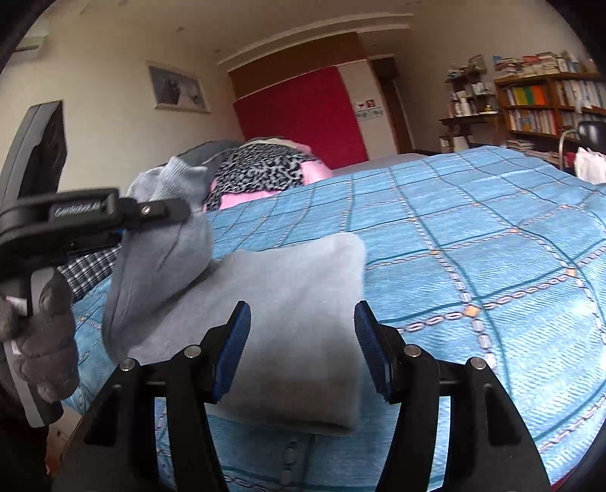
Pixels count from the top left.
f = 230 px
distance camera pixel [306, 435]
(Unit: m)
Its depth is about 0.108 metres.
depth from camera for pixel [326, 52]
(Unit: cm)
I'd say 283.6 centimetres.
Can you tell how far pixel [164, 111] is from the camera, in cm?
The depth is 163.1 centimetres.
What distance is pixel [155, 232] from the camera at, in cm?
About 14.5 centimetres from the camera.
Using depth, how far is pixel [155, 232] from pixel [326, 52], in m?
Roughly 4.247 metres in a straight line.
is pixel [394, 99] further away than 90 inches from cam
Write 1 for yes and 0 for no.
1
